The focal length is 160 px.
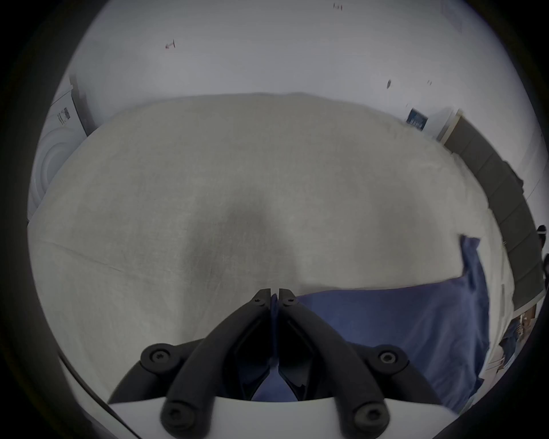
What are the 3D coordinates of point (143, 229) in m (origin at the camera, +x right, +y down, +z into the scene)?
(-0.163, 0.012, 0.159)

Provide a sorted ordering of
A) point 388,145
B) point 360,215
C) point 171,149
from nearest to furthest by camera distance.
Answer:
point 360,215
point 171,149
point 388,145

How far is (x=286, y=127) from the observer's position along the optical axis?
12.68 inches

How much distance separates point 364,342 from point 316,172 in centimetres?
23.5

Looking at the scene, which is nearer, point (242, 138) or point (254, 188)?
point (254, 188)

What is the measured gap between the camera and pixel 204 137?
276 millimetres

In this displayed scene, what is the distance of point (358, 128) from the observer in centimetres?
37.8

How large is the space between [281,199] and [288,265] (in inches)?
3.34

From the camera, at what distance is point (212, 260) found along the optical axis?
0.153 metres

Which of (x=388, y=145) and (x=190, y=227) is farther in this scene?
(x=388, y=145)

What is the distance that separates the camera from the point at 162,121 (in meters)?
0.333

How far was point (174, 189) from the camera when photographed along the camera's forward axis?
0.196 m

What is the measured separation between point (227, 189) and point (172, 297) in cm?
14.4

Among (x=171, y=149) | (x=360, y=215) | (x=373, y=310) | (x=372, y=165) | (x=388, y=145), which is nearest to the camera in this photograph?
(x=373, y=310)

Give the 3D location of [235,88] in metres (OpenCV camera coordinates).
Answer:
(-0.168, -0.556, 0.524)

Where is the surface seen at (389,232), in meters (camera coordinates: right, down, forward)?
(0.163, 0.018, 0.194)

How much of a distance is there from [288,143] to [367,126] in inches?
13.14

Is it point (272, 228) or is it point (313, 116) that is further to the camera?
point (313, 116)

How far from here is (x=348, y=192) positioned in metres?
0.224

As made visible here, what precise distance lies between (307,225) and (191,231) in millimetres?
133

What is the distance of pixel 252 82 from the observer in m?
0.508

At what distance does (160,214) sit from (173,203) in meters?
0.023

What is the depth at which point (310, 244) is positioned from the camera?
174 millimetres
